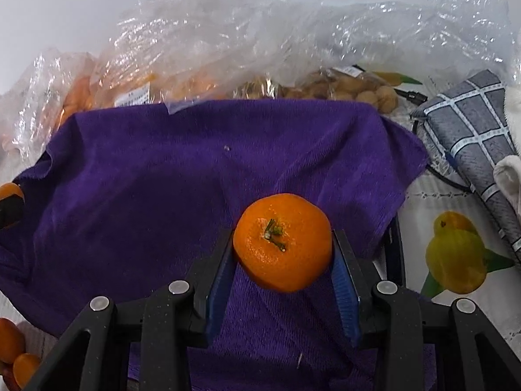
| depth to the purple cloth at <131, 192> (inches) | 7.9 |
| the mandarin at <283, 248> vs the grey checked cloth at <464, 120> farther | grey checked cloth |
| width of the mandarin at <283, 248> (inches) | 1.6 |
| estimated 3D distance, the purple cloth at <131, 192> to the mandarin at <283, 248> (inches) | 6.5 |
